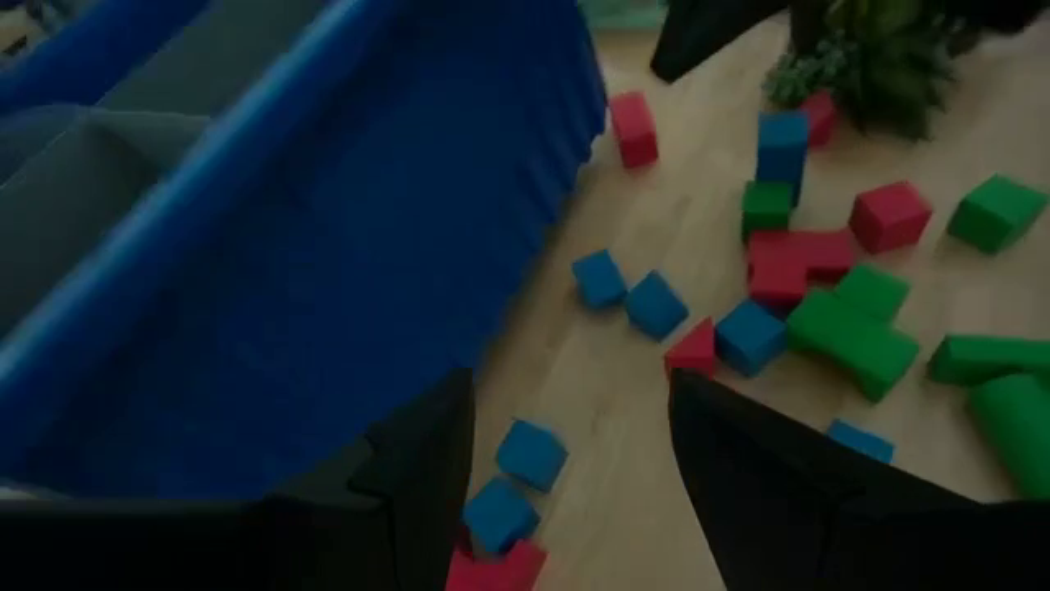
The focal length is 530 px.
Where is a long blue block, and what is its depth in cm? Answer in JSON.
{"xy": [748, 330], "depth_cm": 30.6}
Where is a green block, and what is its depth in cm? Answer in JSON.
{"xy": [1001, 207], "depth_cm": 30.3}
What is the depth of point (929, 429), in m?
0.275
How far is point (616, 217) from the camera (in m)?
0.422
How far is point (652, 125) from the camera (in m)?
0.427
